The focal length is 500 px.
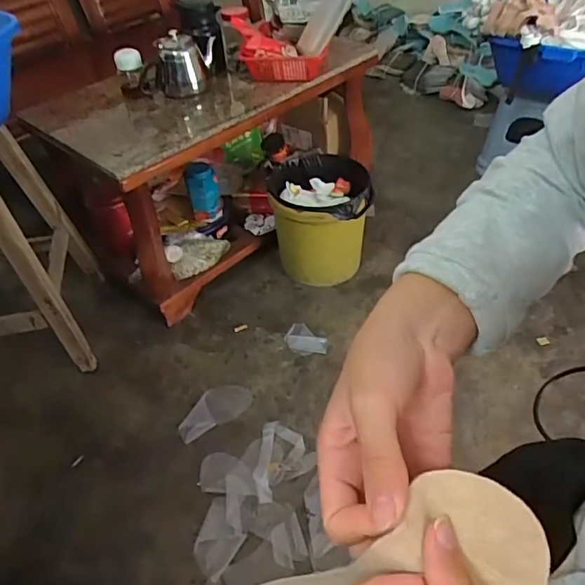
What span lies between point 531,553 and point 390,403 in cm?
8.9

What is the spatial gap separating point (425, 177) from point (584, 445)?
4.946ft

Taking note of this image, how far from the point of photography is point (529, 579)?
0.225 metres

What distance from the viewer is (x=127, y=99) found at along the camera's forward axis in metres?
1.280

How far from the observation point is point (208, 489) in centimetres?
99.4

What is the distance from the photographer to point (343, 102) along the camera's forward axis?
1.546 meters

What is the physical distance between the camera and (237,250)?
4.499 ft

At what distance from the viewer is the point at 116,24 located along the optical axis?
2342mm

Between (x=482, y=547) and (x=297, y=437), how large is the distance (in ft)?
2.811

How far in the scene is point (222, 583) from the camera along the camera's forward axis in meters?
0.870

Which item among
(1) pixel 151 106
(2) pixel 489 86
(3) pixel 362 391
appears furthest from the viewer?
(2) pixel 489 86

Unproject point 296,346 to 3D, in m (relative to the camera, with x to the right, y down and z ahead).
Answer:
(0.009, 0.134, 1.236)

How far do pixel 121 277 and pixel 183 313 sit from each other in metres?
0.251

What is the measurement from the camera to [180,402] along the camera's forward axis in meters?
1.152

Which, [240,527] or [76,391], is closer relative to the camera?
[240,527]

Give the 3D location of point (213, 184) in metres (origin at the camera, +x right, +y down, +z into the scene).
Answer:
(-0.209, -0.287, 1.330)

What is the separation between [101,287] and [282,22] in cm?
89.5

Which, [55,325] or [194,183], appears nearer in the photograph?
[55,325]

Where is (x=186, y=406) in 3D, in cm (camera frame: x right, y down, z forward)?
(-24.0, 25.9, 114.0)

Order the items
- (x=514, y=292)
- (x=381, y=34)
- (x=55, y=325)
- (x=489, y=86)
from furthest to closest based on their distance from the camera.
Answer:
(x=381, y=34) > (x=489, y=86) > (x=55, y=325) > (x=514, y=292)

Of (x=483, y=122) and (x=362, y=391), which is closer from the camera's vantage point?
(x=362, y=391)

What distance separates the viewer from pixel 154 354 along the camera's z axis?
1.241m

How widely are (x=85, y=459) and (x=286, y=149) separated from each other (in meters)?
1.098
